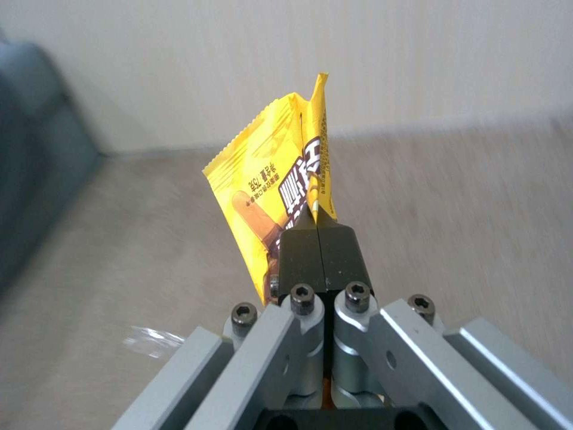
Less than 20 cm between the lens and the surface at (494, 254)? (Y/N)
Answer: N.
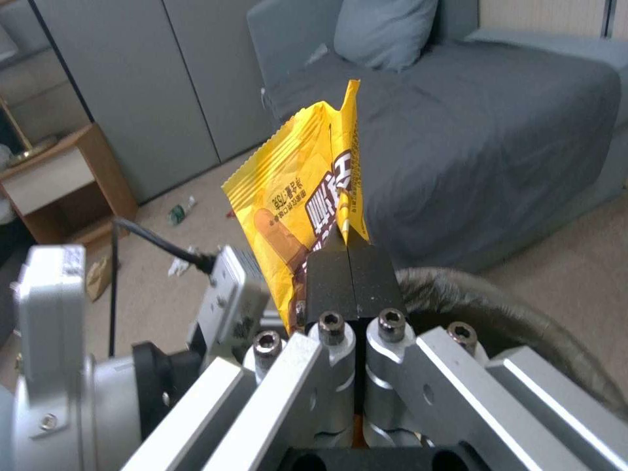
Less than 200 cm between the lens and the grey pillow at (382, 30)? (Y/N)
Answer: Y.
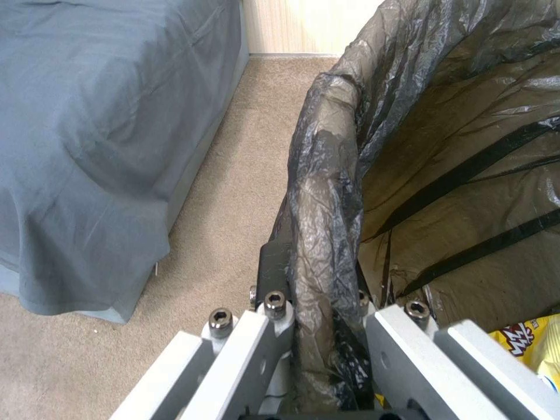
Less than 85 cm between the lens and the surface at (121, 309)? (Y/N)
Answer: Y.
